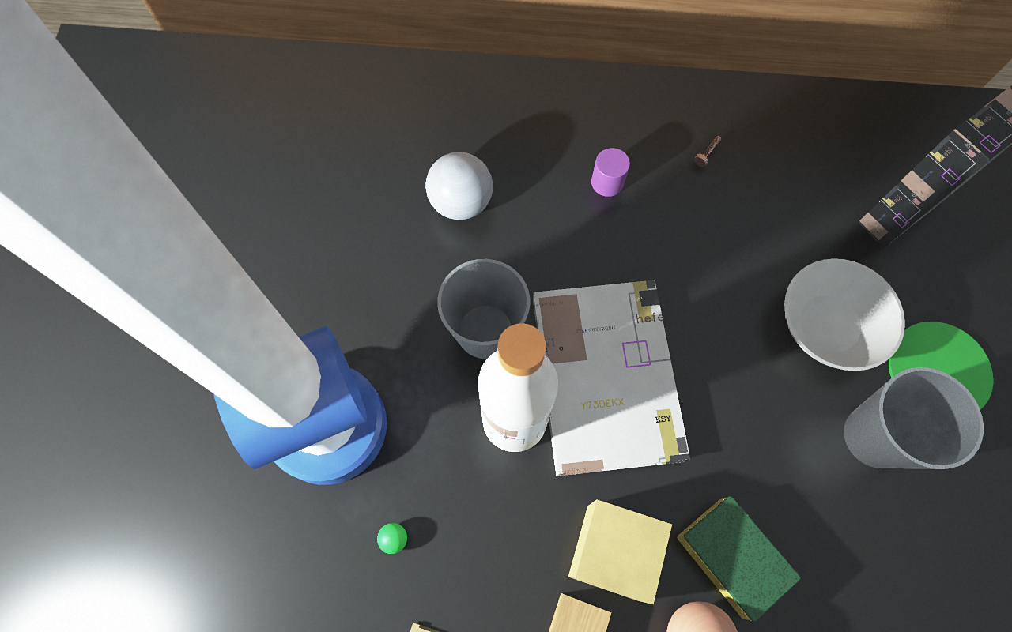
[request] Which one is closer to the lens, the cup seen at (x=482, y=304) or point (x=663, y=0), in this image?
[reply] the cup seen at (x=482, y=304)
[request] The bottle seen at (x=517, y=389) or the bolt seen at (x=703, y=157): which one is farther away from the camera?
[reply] the bolt
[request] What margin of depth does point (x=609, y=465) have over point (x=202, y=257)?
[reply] 311 millimetres
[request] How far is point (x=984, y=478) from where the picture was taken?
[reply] 639 millimetres
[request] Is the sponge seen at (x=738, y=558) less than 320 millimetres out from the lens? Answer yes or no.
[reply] no
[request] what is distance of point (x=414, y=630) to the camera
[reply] 587 millimetres
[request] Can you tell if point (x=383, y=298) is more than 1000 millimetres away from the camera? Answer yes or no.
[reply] no
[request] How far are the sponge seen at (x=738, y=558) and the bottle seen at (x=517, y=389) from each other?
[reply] 264 millimetres
